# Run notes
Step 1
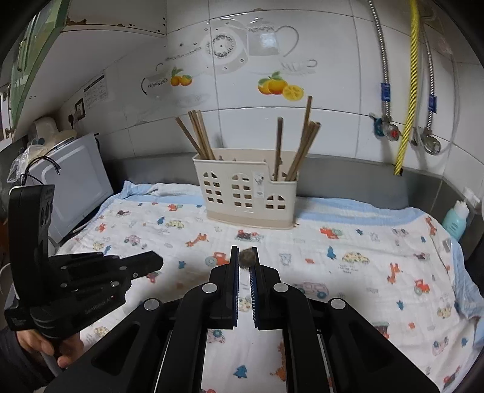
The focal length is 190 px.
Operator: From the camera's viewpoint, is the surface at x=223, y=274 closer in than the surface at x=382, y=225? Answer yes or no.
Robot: Yes.
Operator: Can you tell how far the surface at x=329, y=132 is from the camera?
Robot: That's 14.3 inches.
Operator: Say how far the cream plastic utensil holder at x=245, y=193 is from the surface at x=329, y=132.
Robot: About 9.5 inches.
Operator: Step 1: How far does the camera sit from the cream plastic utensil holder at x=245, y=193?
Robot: It's roughly 13.5 inches from the lens.
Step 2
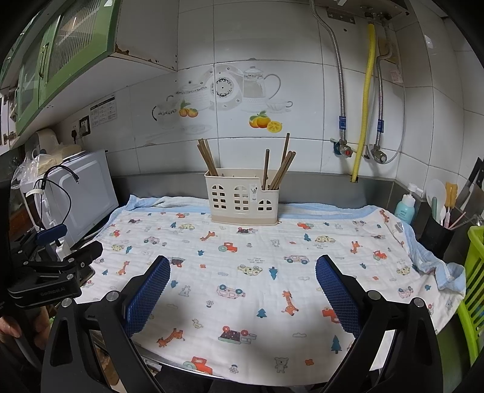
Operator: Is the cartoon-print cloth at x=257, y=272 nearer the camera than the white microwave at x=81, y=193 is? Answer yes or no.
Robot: Yes.
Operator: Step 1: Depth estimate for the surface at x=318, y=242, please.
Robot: Depth: 12.8 inches.
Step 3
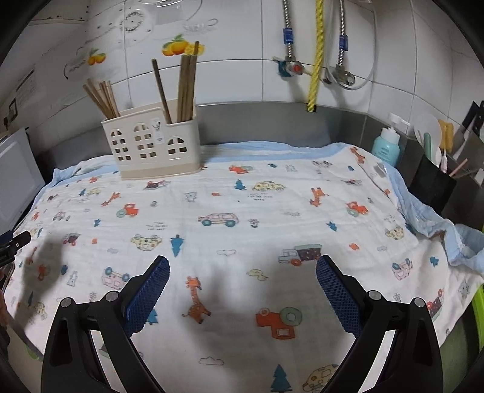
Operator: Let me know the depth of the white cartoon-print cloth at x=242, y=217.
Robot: Its depth is about 10.3 inches.
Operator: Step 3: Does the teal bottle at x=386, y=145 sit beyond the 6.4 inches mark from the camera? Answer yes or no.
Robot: Yes.
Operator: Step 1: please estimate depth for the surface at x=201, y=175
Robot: It's roughly 14.0 inches from the lens.
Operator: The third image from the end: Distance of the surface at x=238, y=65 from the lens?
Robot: About 13.0 inches from the camera.
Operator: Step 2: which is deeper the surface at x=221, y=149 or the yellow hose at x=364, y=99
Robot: It's the surface at x=221, y=149.
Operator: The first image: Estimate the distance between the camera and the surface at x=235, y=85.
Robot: Somewhere near 14.1 inches.
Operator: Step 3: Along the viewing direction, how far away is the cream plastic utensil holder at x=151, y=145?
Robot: Its depth is about 12.1 inches.
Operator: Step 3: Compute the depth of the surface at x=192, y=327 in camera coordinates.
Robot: Close to 5.8 inches.
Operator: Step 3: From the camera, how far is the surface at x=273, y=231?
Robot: Around 9.5 inches.
